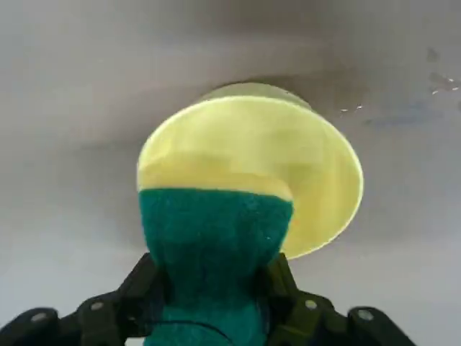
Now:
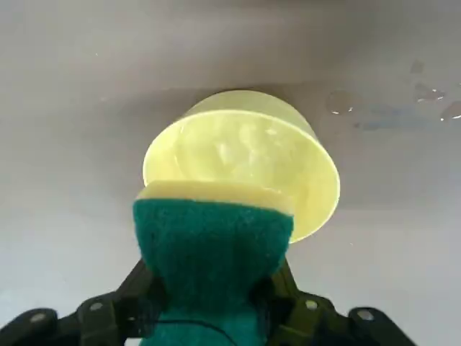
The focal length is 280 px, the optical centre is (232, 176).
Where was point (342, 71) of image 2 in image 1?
[354, 62]
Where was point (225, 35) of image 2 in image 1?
[231, 24]
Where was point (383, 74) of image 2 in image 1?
[396, 64]
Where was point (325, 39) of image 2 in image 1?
[336, 27]
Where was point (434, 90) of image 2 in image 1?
[451, 80]
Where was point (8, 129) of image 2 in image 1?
out of view
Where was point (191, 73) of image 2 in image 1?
[195, 66]
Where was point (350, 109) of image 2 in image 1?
[360, 106]
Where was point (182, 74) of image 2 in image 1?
[185, 68]
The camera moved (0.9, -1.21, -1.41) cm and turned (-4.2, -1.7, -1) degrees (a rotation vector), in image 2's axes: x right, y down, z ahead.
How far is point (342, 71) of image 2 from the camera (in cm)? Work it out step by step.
Same point in image 1: (354, 62)
Lens distortion: small
With the camera's turn undone = (354, 62) rotated by (4.2, 1.7, 1) degrees = (371, 38)
Parallax in y = 38 - 71 = -33 px
Pixels from centre = 38 - 176 = -138 px
Depth = (focal length · move down - pixels from centre · move ahead) / parallax = (280 · (-1.21) - (-138) · (-1.41)) / (-33) = (-338.8 - 194.58) / (-33) = -533.38 / (-33) = 16.2 cm
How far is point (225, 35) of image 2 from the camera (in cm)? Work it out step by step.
Same point in image 1: (231, 24)
Lens distortion: small
With the camera's turn undone = (231, 24) rotated by (4.2, 1.7, 1) degrees = (242, -4)
Parallax in y = -4 - 35 = -39 px
Pixels from centre = -4 - 176 = -180 px
Depth = (focal length · move down - pixels from centre · move ahead) / parallax = (280 · (-1.21) - (-180) · (-1.41)) / (-39) = (-338.8 - 253.8) / (-39) = -592.6 / (-39) = 15.2 cm
